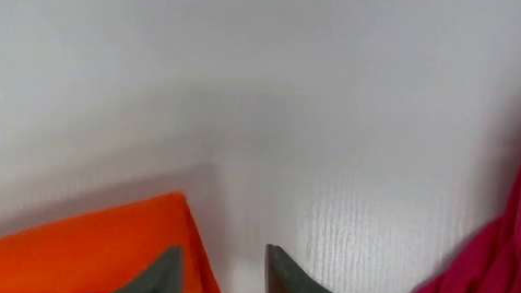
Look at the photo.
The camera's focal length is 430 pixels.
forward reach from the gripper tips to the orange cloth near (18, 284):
35 mm.
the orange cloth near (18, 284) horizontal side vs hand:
Left.
